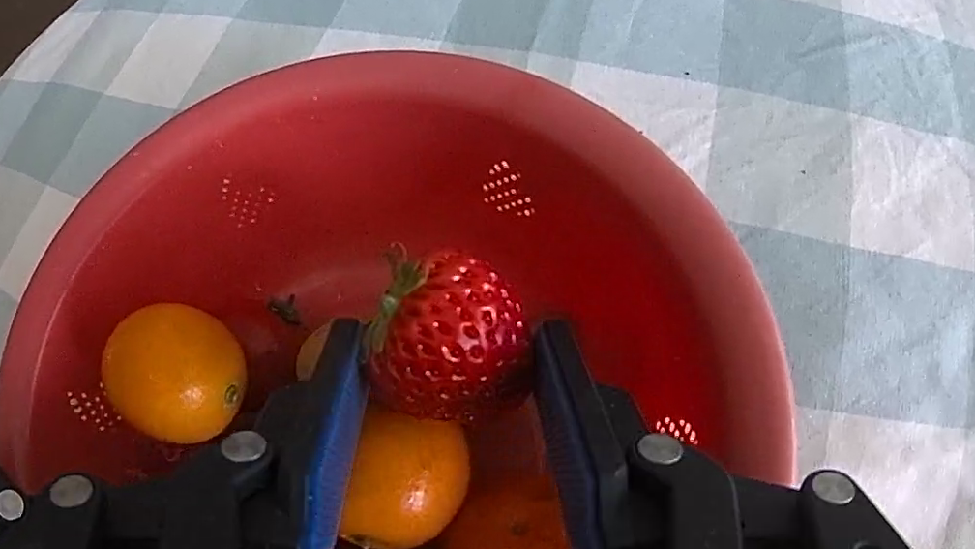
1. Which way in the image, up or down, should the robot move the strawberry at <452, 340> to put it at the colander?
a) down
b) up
b
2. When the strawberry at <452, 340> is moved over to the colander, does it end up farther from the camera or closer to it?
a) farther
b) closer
a
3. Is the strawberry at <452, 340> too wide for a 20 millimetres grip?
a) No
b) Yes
b
